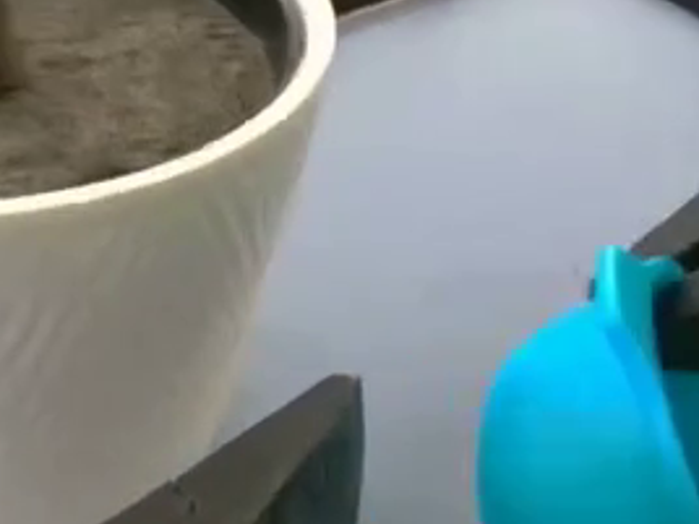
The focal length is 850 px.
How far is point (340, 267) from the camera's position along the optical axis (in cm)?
31.5

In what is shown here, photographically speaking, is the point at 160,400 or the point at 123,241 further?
the point at 160,400

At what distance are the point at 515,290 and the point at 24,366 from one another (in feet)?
0.680

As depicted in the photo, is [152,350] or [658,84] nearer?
[152,350]

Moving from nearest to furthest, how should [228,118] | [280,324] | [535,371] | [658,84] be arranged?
[535,371], [228,118], [280,324], [658,84]

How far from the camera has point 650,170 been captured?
1.271 feet

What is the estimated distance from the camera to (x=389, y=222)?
336 millimetres

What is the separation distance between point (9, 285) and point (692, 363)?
0.101 m

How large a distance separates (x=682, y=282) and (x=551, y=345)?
0.076ft

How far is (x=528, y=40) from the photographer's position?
0.460 m

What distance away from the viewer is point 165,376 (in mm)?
170

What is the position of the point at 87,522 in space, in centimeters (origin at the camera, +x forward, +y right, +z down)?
(20.6, -6.0, 6.1)

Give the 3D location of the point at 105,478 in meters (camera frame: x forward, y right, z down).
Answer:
(0.191, -0.052, 0.047)

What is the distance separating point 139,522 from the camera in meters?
0.070

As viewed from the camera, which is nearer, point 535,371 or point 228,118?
point 535,371

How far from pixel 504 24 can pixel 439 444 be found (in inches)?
11.39

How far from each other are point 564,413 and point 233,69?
10.8cm

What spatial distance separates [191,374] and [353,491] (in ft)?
0.271

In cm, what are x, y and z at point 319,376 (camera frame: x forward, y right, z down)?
(27.8, -0.9, 3.7)

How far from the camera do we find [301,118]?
148 mm

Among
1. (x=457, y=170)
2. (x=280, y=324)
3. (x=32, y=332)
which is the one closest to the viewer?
(x=32, y=332)

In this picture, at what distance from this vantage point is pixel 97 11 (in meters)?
0.189

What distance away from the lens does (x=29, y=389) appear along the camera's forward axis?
0.152 metres
